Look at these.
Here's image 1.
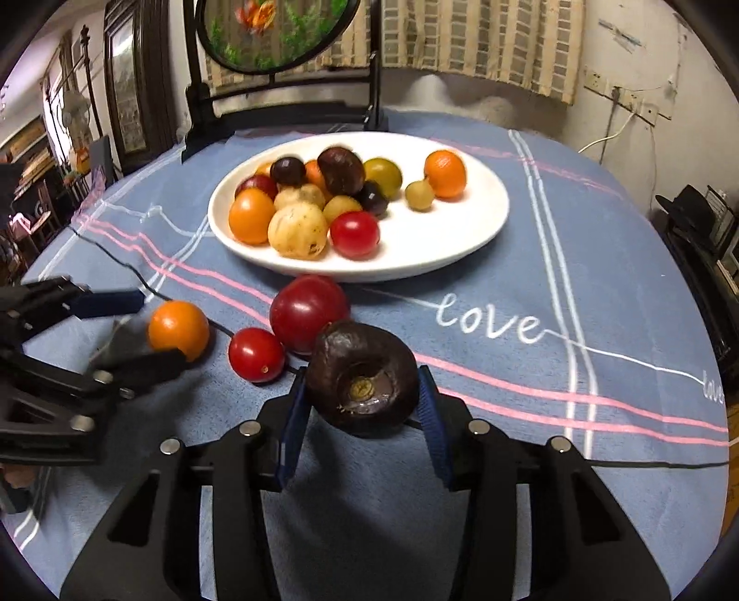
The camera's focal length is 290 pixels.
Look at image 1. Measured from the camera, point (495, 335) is 15 cm away.
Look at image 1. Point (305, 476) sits 11 cm from the camera.
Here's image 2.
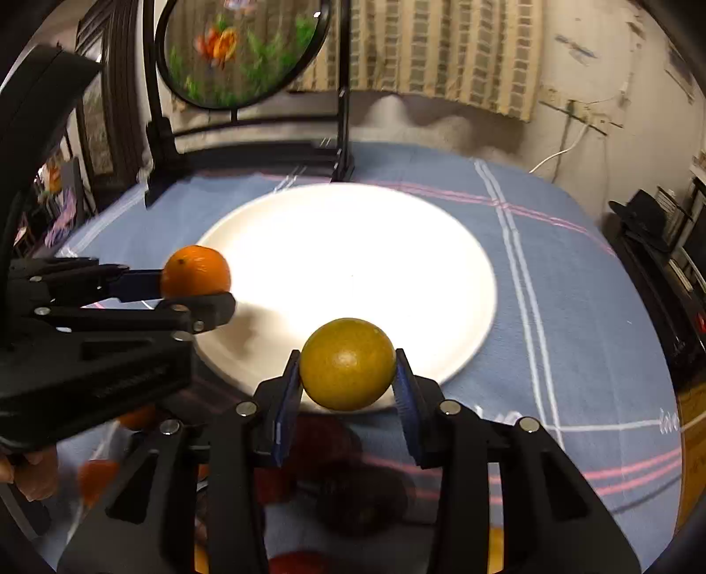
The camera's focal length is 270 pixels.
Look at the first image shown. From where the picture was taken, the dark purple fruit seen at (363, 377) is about 11 cm away.
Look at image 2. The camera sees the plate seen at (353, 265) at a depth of 24 cm.
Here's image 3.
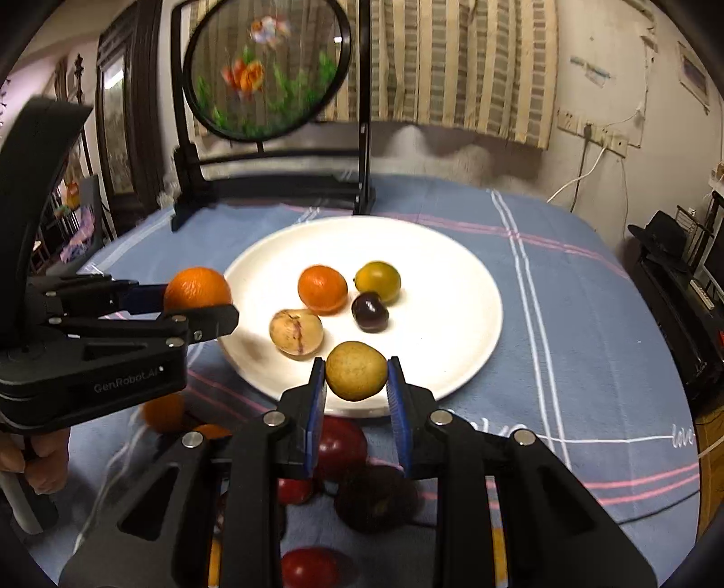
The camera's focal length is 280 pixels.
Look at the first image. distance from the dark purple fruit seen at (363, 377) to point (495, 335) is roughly 9 cm
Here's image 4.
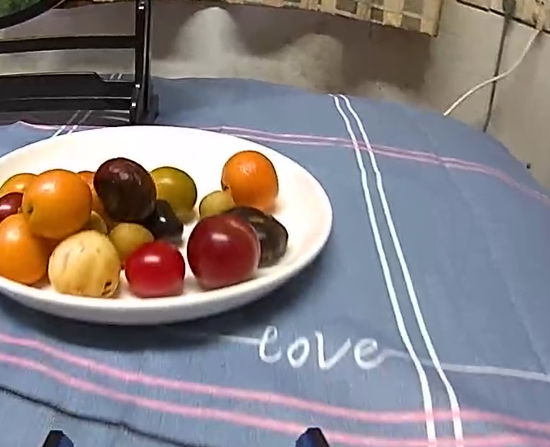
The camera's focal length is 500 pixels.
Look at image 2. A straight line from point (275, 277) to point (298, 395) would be 15 cm long.
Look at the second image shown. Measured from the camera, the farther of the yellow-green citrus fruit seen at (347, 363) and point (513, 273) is point (513, 273).
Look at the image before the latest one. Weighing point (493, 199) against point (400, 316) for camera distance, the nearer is point (400, 316).
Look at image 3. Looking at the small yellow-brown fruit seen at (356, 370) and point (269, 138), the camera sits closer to the small yellow-brown fruit seen at (356, 370).
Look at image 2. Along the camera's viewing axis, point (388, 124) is 86 cm out.
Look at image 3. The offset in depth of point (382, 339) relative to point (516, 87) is -35 cm.
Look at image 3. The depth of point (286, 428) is 7 cm.
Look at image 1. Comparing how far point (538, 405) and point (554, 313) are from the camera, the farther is point (554, 313).
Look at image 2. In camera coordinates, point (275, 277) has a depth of 23 cm.
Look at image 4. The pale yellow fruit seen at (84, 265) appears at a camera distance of 24 cm.
